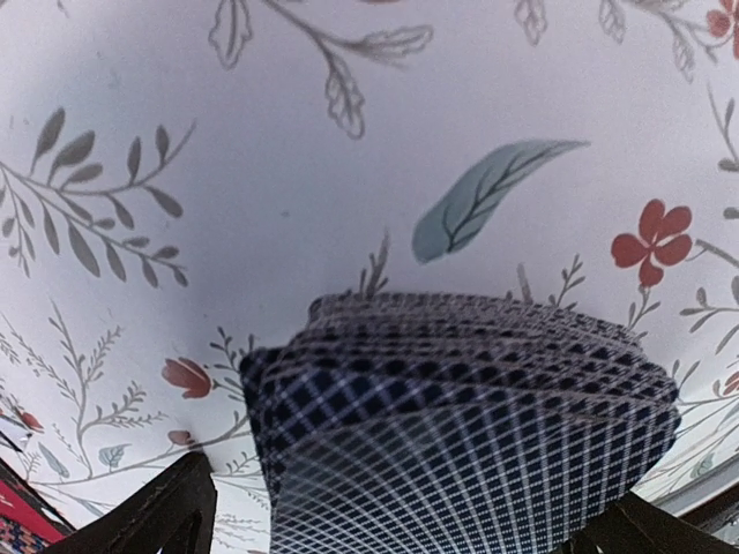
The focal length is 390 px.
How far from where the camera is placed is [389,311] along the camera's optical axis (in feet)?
0.208

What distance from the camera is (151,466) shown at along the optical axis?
96mm

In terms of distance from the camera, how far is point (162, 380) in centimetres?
7.6

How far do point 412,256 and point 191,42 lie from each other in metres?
0.047

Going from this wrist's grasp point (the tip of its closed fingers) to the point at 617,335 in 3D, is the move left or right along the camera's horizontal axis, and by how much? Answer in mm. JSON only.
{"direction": "right", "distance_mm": 47}

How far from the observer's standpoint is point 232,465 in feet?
0.304

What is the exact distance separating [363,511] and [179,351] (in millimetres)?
47

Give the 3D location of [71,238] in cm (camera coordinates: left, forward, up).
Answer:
(5.6, 5.9, 0.7)

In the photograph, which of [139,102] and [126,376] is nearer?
[139,102]

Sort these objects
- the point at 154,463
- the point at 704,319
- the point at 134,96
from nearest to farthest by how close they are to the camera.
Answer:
1. the point at 134,96
2. the point at 704,319
3. the point at 154,463

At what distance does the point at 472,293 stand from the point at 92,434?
0.112 metres

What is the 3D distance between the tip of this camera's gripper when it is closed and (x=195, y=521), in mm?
50

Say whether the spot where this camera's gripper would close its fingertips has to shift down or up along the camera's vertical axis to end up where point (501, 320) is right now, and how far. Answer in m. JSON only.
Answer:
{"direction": "up", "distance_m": 0.045}

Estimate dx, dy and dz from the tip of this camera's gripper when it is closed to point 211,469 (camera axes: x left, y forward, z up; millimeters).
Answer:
(46, 1, -2)

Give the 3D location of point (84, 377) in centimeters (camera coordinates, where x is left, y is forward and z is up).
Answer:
(7.1, 7.7, -2.6)

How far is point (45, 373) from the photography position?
77 mm

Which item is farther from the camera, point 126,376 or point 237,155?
point 126,376

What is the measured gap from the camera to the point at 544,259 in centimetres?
6.2

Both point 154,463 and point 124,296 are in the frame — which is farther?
point 154,463

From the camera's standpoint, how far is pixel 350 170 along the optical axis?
2.15 inches

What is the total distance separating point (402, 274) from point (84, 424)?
10.1 centimetres

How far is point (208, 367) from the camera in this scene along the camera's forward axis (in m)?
0.074

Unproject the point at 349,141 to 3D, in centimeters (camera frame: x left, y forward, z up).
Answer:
(0.3, 5.3, 1.8)

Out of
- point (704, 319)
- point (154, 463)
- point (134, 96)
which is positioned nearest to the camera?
point (134, 96)

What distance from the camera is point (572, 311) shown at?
68 millimetres

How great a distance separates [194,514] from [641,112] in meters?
0.130

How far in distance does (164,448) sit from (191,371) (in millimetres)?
37
